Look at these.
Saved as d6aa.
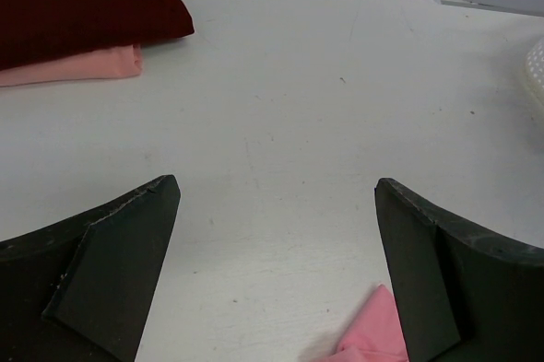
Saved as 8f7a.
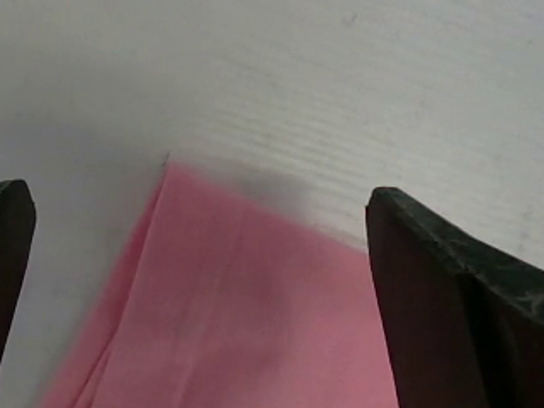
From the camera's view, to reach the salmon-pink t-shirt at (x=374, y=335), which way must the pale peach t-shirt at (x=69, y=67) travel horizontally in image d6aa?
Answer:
Right.
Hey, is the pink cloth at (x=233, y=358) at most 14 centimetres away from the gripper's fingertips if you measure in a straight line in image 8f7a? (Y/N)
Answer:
Y.
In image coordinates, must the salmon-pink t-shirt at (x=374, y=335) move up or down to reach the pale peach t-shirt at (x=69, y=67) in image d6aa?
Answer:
Up.
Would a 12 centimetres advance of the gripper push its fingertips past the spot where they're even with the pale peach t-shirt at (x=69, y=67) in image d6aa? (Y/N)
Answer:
N.
